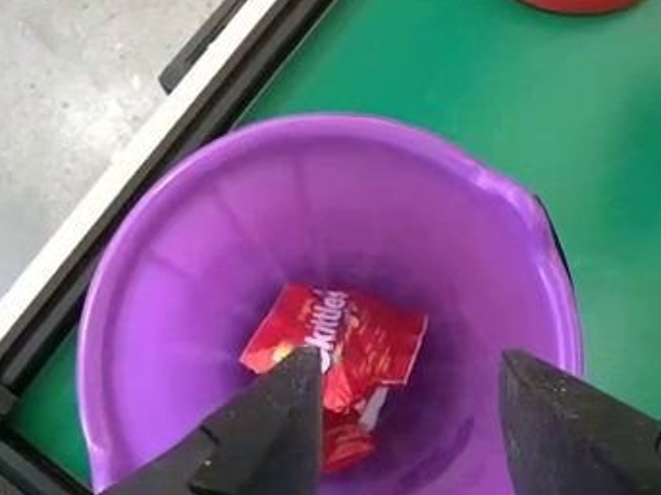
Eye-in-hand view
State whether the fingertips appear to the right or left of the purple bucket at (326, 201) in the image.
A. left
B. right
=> B.
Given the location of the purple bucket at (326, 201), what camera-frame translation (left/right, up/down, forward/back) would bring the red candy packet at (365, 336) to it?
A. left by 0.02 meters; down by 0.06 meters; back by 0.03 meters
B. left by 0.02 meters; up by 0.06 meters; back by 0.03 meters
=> B.
